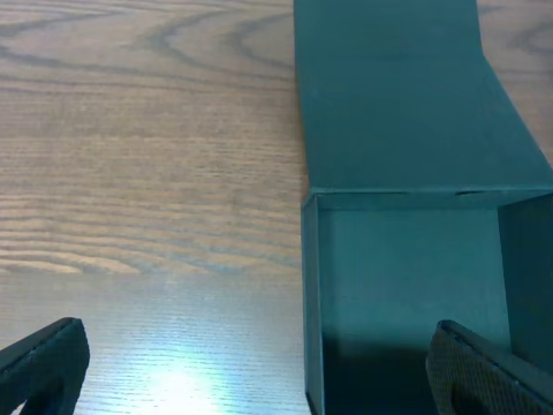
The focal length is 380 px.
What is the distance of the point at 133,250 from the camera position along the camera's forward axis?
14.65 inches

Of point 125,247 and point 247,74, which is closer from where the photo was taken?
point 125,247

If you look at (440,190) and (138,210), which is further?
(138,210)

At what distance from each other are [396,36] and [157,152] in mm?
288

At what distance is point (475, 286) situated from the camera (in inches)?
14.72

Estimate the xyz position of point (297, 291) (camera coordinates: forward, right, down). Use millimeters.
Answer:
(371, 20, 82)

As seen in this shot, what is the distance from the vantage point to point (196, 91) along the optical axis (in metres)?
0.399

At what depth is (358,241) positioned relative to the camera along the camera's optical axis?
0.377m

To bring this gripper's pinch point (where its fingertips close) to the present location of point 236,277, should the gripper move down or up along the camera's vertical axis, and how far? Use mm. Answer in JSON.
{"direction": "down", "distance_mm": 36}

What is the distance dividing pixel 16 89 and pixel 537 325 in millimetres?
564

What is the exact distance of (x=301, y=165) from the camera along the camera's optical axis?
0.390 meters

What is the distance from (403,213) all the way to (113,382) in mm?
331

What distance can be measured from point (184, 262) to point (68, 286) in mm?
121

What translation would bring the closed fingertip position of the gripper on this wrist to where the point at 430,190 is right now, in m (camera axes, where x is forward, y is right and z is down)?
(0.214, 0.130, -0.047)

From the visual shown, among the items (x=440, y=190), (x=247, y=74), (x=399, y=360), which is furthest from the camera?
(x=247, y=74)

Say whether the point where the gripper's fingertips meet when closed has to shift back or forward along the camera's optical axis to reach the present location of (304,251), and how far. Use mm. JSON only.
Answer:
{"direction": "forward", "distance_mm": 271}

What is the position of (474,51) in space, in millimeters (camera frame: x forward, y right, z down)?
(412, 212, -168)

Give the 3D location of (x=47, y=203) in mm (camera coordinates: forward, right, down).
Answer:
(376, -240, -4)

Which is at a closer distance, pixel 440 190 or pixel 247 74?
pixel 440 190

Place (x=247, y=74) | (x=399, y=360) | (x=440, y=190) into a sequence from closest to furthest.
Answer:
(x=440, y=190), (x=399, y=360), (x=247, y=74)

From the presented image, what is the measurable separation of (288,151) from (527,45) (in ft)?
0.930

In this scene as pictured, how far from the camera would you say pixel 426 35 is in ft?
1.359

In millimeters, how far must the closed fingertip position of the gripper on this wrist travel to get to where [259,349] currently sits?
287

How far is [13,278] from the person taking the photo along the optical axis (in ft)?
1.195

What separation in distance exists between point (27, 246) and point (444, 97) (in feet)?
1.462

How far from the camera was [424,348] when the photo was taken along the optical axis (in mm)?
364

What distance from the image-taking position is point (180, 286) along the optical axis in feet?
1.209
